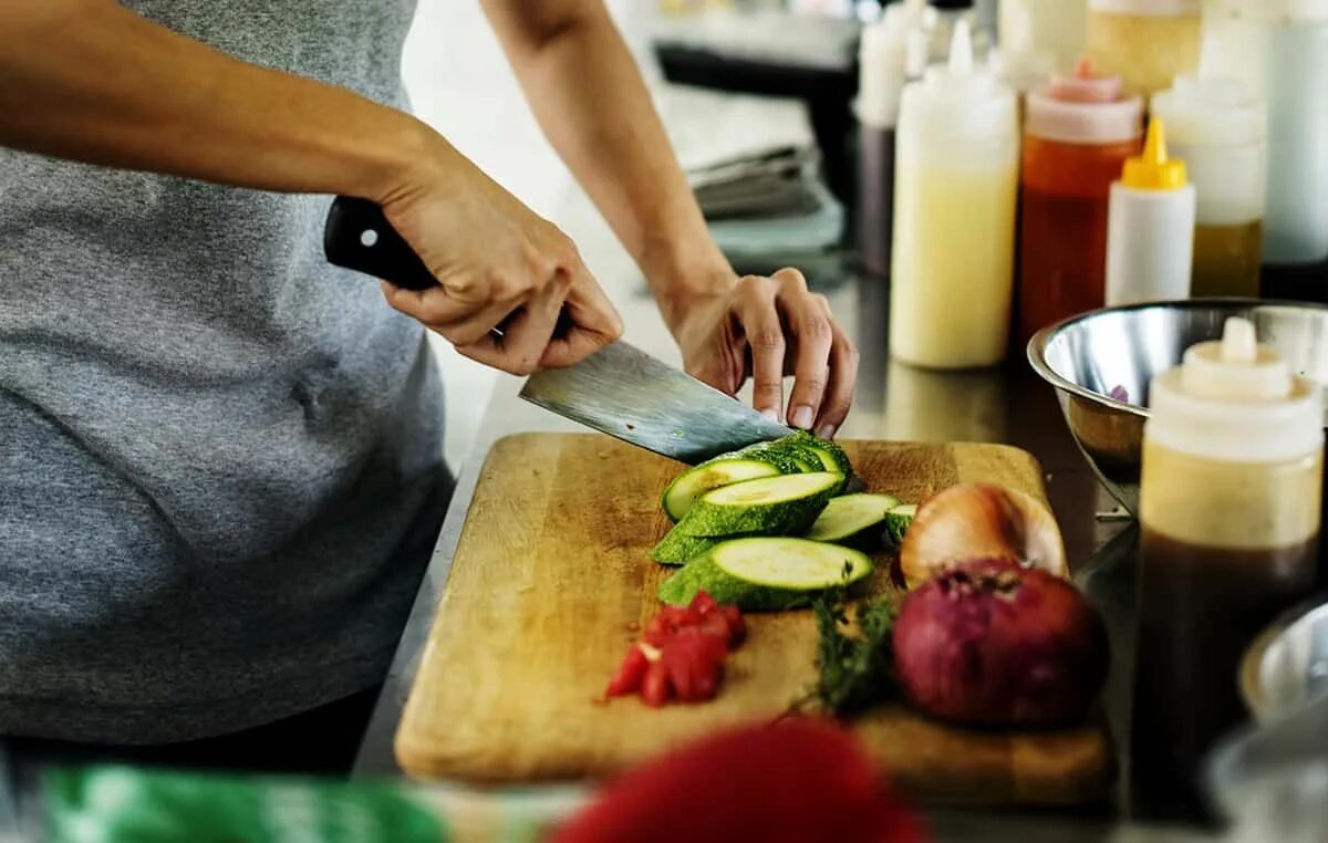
What's the red onion seen at [1000, 646]'s width?
0.3 feet
Could you tell me how far apart the white squeeze bottle seen at [954, 217] and the clear bottle with amber liquid seen at [1220, 177] really are?
0.6 feet
The dark sauce bottle seen at [1215, 545] — real length?
0.7 feet
Tell me the distance between the camera and the red onion seen at [1000, 646].
3.6 feet
would the dark sauce bottle seen at [1215, 545] be more than 0.45 feet across
True or false?
false
Quick one: is the white squeeze bottle seen at [954, 217] under 0.14 feet wide? True or false?
false
length the sliced zucchini seen at [765, 572] please
0.3 feet
